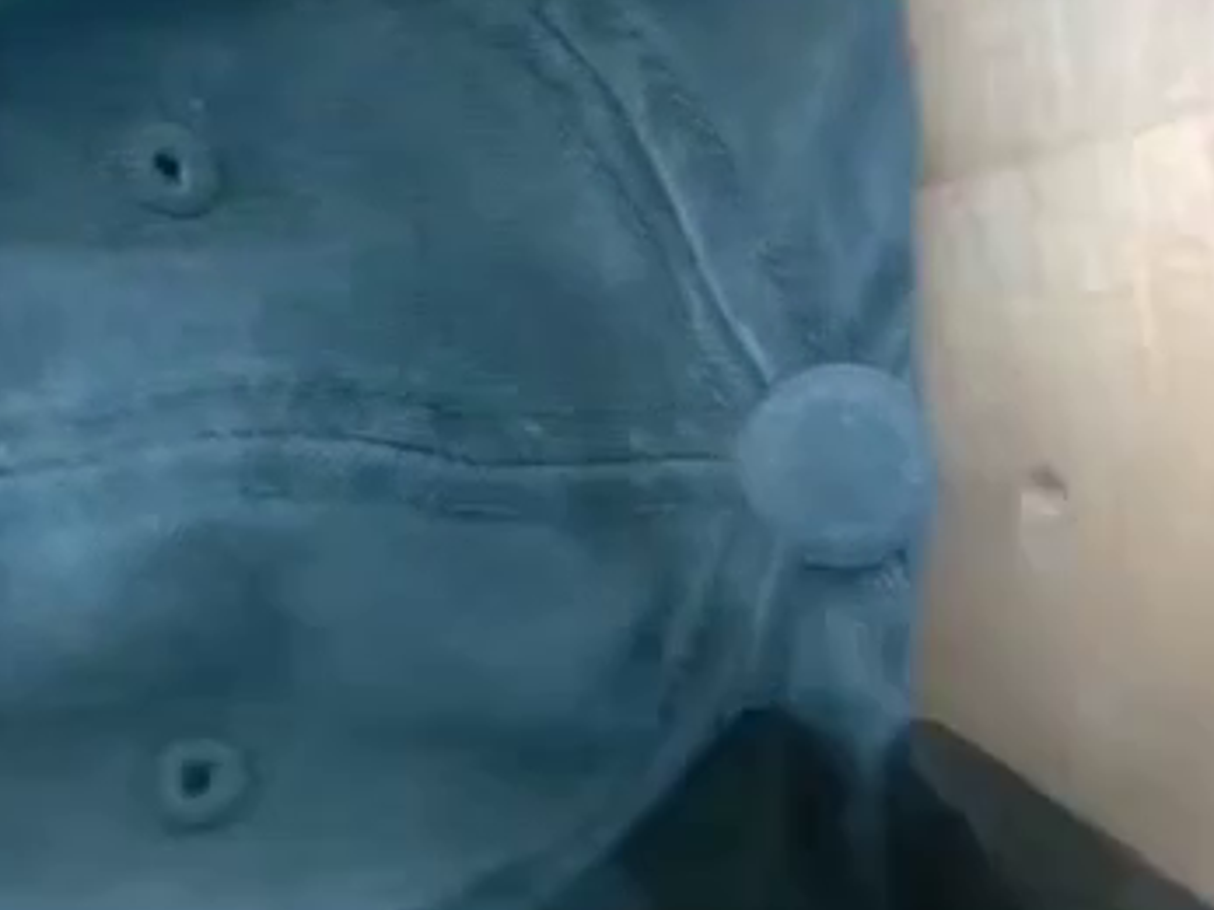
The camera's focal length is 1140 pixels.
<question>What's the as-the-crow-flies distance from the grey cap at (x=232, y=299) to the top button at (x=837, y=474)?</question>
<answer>5.5 centimeters.</answer>
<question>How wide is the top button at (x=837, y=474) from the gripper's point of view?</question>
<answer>1.6 centimeters.</answer>
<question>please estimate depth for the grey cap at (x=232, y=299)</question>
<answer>10.0 centimeters.</answer>
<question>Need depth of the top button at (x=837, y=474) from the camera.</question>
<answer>9.3 centimeters.</answer>
